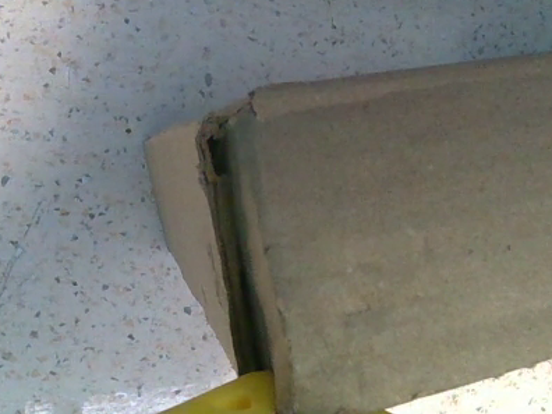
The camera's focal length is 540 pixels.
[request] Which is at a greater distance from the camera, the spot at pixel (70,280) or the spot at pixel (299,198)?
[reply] The spot at pixel (70,280)
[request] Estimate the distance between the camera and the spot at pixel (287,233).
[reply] 7.8 centimetres
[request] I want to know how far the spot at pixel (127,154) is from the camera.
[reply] 23.4 centimetres
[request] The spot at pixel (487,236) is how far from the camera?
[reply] 8.8 centimetres
